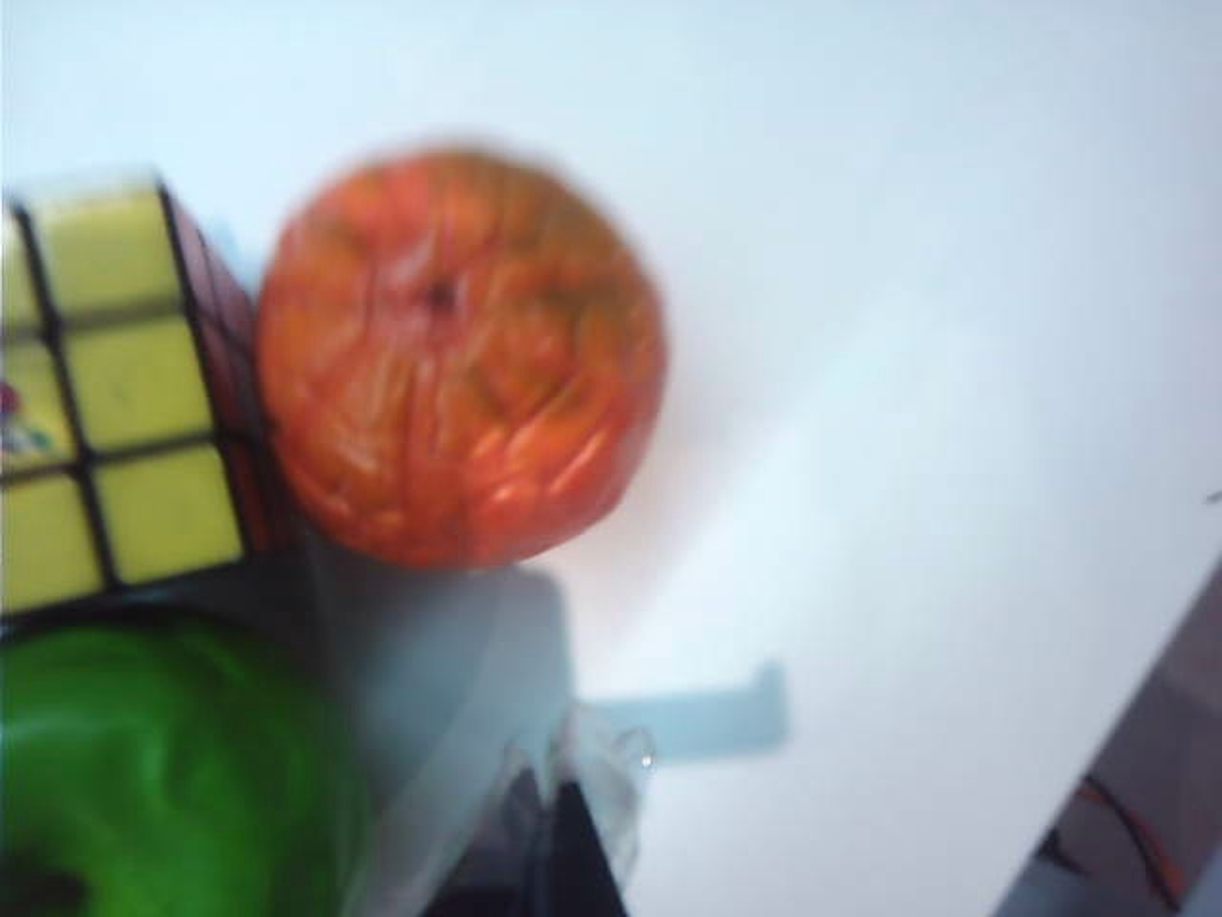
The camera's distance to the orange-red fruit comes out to 125 millimeters.
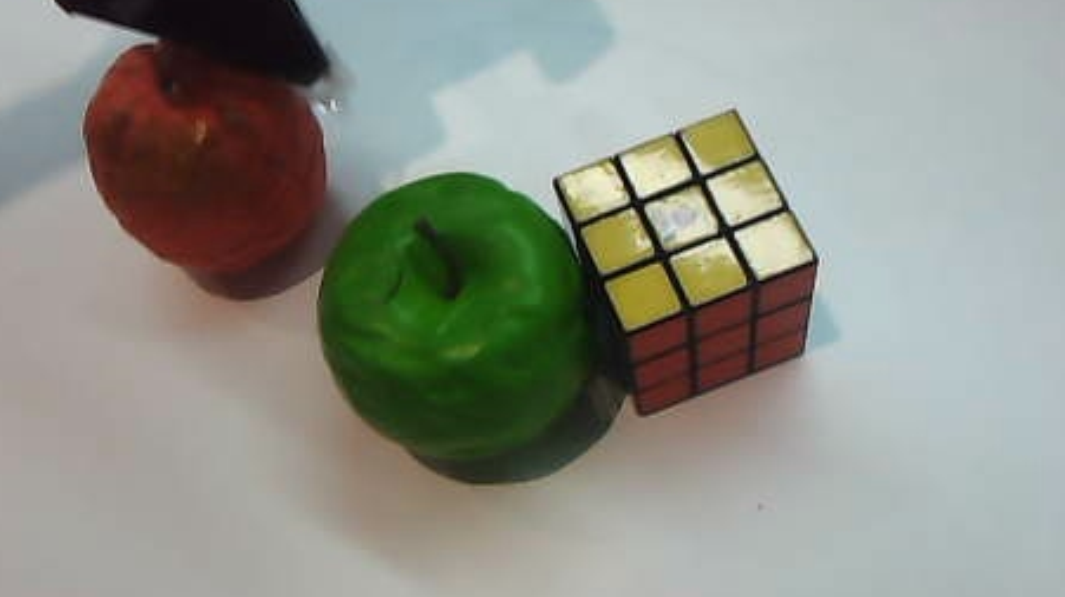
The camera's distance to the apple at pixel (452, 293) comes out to 295 millimeters.
